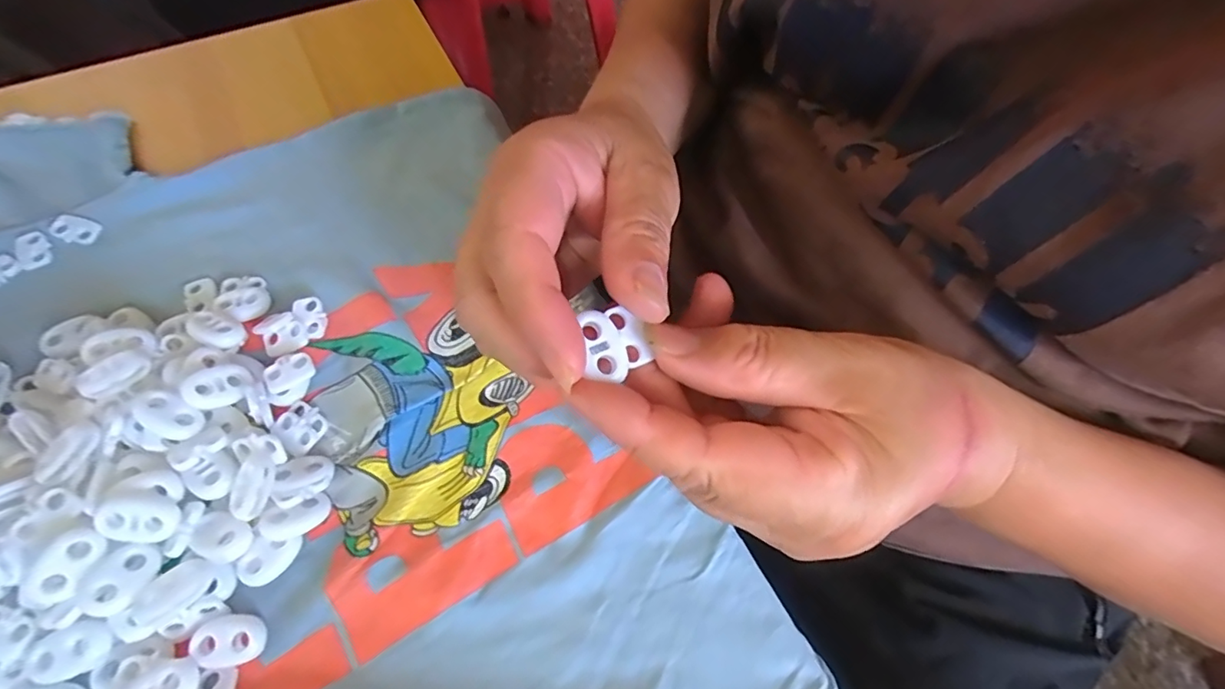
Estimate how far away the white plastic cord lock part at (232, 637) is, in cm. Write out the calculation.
Opposite edges: (188, 646), (267, 635)
Real span ≈ 2.6 cm
Apparent span = √((267 − 188)² + (646 − 635)²) = 80 px
Focal length ≈ 530 px
Distance = focal length × real span / apparent span = 530 × 2.6 / 80 = 17.2 cm
